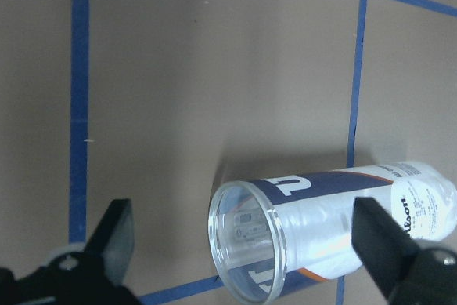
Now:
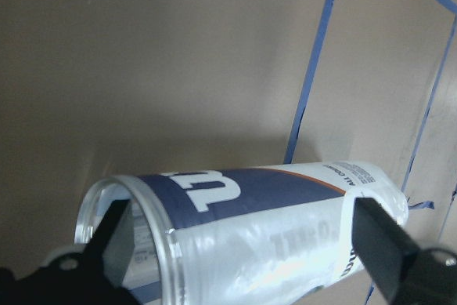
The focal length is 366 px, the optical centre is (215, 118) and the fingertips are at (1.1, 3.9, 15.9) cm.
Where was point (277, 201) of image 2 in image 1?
[338, 188]
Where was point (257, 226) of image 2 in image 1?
[325, 204]
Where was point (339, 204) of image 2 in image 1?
[388, 189]
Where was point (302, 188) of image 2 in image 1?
[357, 181]
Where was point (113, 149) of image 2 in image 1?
[226, 165]
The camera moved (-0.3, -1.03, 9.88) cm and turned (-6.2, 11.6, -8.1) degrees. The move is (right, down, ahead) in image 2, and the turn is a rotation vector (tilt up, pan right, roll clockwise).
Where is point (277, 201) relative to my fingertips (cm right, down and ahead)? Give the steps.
In image 1: (338, 188)
Lens distortion: small
With the camera's turn undone = (338, 188) rotated by (6.2, -11.6, 8.1) degrees = (251, 156)
Shift in y = 156 - 201 = -45 px
Pixels from centre = 156 - 118 = 38 px
Depth = (focal length · move down - pixels from centre · move ahead) / shift = (366 · (-1.03) - 38 · 9.88) / (-45) = (-376.98 - 375.44) / (-45) = -752.42 / (-45) = 16.7 cm
Right of the camera = (x - centre x) · depth / focal length = (277 - 215) · 16.7 / 366 = 2.8 cm
Down from the camera = (y - centre y) · depth / focal length = (201 - 118) · 16.7 / 366 = 3.8 cm
From the fingertips = (right, down, depth) - fingertips = (2.8, 3.8, 16.7) - (1.1, 3.9, 15.9) = (1.7, -0.1, 0.8) cm
Would the fingertips close on that exact spot? maybe
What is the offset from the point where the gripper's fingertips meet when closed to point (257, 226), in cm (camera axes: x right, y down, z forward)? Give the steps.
In image 1: (325, 204)
Lens distortion: small
With the camera's turn undone = (325, 204) rotated by (6.2, -11.6, 8.1) degrees = (237, 169)
Shift in y = 169 - 226 = -57 px
Pixels from centre = 169 - 118 = 51 px
Depth = (focal length · move down - pixels from centre · move ahead) / shift = (366 · (-1.03) - 51 · 9.88) / (-57) = (-376.98 - 503.88) / (-57) = -880.86 / (-57) = 15.5 cm
Right of the camera = (x - centre x) · depth / focal length = (257 - 215) · 15.5 / 366 = 1.8 cm
Down from the camera = (y - centre y) · depth / focal length = (226 - 118) · 15.5 / 366 = 4.6 cm
From the fingertips = (right, down, depth) - fingertips = (1.8, 4.6, 15.5) - (1.1, 3.9, 15.9) = (0.7, 0.7, -0.4) cm
Would the fingertips close on that exact spot? yes
